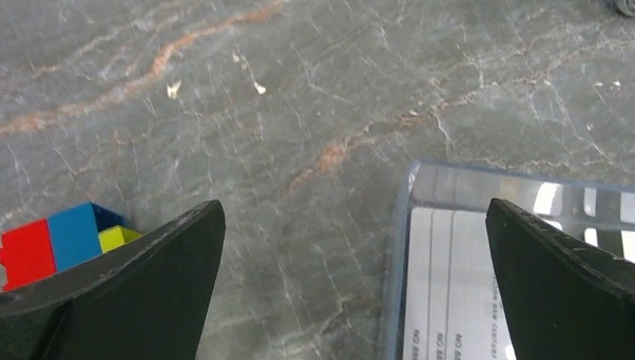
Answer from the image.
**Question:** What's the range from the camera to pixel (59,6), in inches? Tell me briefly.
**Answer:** The estimated depth of pixel (59,6) from the camera is 11.0 inches.

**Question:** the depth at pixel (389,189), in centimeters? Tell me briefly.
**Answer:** Pixel (389,189) has a depth from the camera of 23.3 centimeters.

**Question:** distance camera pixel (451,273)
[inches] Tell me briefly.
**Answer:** Pixel (451,273) sits 8.5 inches from the camera.

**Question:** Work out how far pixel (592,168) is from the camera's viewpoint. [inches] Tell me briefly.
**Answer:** The distance between the lens and pixel (592,168) is 9.0 inches.

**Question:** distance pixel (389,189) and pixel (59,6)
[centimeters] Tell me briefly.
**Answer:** The direct distance between pixel (389,189) and pixel (59,6) works out to 22.2 centimeters.

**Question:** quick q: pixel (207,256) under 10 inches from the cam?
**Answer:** yes

